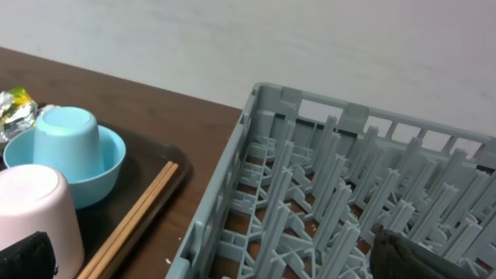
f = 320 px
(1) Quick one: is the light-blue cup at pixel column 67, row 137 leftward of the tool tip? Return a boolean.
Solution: True
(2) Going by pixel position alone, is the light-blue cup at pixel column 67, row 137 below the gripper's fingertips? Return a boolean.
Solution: False.
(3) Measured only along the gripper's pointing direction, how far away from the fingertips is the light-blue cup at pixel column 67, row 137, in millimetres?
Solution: 197 millimetres.
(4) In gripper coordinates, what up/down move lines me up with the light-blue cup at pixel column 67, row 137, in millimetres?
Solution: Down 48 millimetres.
